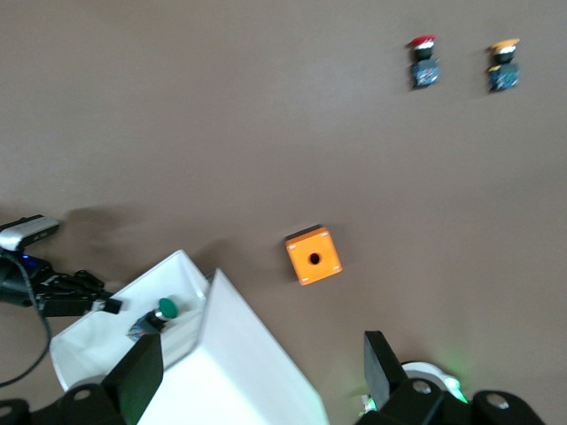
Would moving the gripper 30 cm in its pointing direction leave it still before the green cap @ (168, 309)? Yes.
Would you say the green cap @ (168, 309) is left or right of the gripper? Left.
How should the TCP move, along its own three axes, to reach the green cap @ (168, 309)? Left 17.6 cm, then down 14.1 cm, then forward 38.0 cm.
